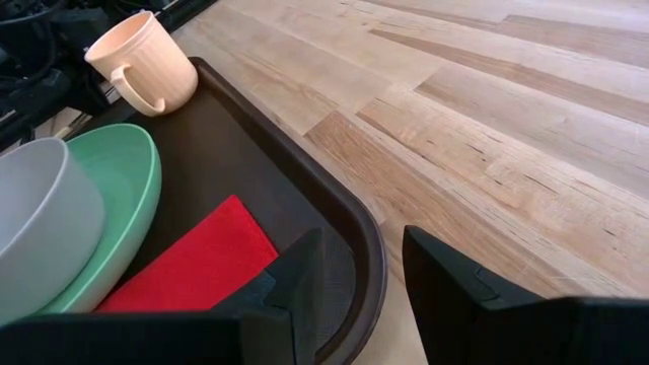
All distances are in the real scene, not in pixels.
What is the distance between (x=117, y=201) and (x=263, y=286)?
317 mm

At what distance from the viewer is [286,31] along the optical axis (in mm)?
422

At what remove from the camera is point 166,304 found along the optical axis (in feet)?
0.72

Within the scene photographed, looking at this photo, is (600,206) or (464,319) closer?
(464,319)

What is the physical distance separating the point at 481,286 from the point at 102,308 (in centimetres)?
27.2

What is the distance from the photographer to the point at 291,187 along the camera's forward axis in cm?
25.1

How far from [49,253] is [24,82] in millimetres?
242

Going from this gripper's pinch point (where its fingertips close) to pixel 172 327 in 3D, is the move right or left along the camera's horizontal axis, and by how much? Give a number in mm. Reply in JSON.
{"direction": "left", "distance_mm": 27}

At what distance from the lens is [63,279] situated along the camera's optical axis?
254 mm

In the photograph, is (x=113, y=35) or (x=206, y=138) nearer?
(x=206, y=138)

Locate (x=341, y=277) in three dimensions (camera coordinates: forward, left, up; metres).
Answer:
(0.194, -0.006, -0.056)

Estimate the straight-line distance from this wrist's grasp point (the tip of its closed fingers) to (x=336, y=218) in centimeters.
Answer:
10.4

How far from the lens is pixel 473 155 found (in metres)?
0.21

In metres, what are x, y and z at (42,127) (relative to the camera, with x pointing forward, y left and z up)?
(0.544, 0.484, 0.093)

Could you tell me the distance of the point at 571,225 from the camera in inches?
6.58

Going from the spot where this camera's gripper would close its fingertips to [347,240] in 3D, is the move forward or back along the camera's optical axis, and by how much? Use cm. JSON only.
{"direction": "forward", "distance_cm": 9.5}

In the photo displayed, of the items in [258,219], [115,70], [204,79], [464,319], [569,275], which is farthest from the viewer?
[204,79]

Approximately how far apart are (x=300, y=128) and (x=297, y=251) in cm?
22.0

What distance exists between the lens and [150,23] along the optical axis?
342mm

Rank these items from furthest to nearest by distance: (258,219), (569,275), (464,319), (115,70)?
(115,70), (258,219), (569,275), (464,319)

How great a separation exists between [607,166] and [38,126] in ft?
2.48

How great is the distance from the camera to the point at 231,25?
507 mm

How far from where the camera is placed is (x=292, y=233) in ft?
0.74

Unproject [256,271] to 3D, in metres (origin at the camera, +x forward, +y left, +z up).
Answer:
(0.209, 0.048, -0.056)

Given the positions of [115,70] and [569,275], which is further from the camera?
[115,70]

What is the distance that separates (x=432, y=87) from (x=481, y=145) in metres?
0.07

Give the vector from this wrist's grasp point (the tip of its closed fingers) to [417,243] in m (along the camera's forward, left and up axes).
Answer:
(-0.022, -0.012, 0.002)
